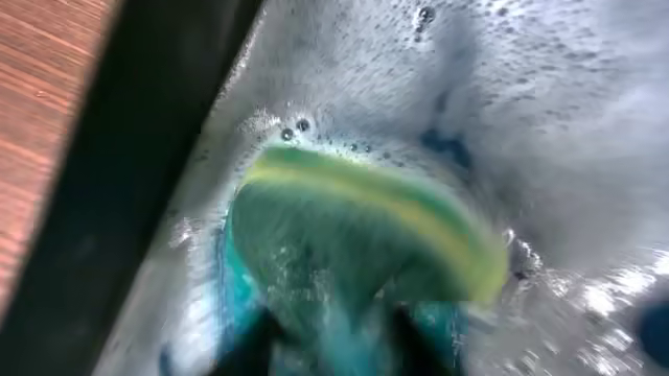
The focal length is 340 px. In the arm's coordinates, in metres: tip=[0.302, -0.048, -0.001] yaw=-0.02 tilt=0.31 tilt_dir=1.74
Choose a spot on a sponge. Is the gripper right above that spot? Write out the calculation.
Sponge: at (355, 230)
Where the gripper would land: (334, 290)
Error right in the image ≈ 0.007 m
Error up in the image ≈ 0.021 m
Image right, in the arm's axes = (cos(yaw), sin(yaw)) = (cos(-0.02), sin(-0.02)) = (1.000, -0.020)
Image up, in the arm's axes = (-sin(yaw), cos(yaw)) = (0.020, 1.000)
Move = error right · image right + error up · image up = 0.007 · (1.000, -0.020) + 0.021 · (0.020, 1.000) = (0.007, 0.021) m
Target = tip + move = (0.302, -0.048) + (0.007, 0.021) = (0.309, -0.027) m
Distance to move = √(0.007² + 0.021²) = 0.022 m
Lined up (within 0.02 m)? 0.022 ≥ 0.02, so no
